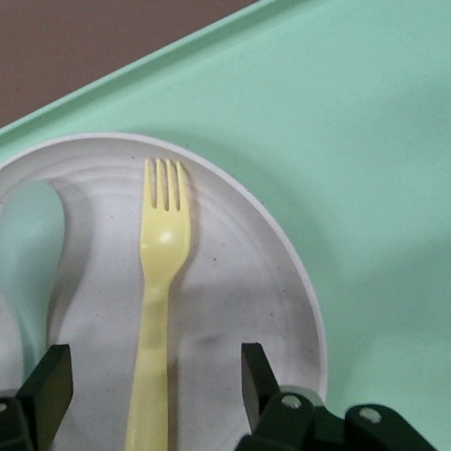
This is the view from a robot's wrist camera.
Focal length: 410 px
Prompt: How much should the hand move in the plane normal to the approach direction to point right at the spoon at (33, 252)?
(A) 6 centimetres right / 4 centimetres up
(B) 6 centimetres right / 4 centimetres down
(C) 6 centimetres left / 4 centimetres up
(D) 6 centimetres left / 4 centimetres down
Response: C

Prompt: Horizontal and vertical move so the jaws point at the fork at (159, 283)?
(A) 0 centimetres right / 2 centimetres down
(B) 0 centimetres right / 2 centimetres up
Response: B

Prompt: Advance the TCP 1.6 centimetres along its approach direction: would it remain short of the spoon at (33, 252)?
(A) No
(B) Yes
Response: B

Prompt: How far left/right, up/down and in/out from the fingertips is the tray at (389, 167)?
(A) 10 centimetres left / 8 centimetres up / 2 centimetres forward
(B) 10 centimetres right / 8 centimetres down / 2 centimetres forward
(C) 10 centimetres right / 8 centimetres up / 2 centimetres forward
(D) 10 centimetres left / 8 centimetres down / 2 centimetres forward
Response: C

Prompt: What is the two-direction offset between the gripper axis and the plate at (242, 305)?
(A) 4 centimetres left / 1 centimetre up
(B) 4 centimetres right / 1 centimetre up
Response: B

